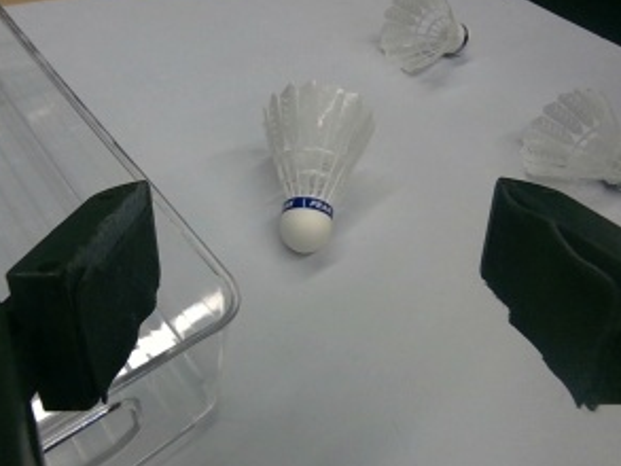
lens-to-spot at pixel [420, 416] distance: 193 mm
the spot at pixel [32, 28] z distance from camera: 323 mm
farther target (the spot at pixel [492, 134], the spot at pixel [136, 289]): the spot at pixel [492, 134]
Euclidean the spot at pixel [516, 231]–the spot at pixel [416, 5]: 339 mm
